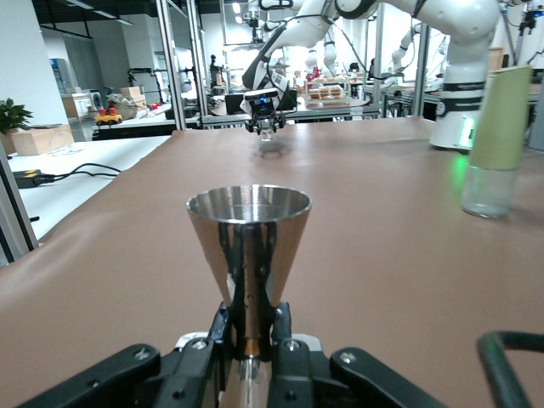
How far does the spot at pixel (x=360, y=264) lie from the point of view of this shot, in centimeters?
Approx. 44.8 cm.
Is the jigger at pixel (x=248, y=241) farther from the camera than the spot at pixel (x=432, y=302), or is it the other way around?
The spot at pixel (x=432, y=302).
Distance to the spot at pixel (x=194, y=163) exceeds distance to the spot at pixel (x=378, y=173) by how much, in centimeters?
Approx. 21.2 cm.
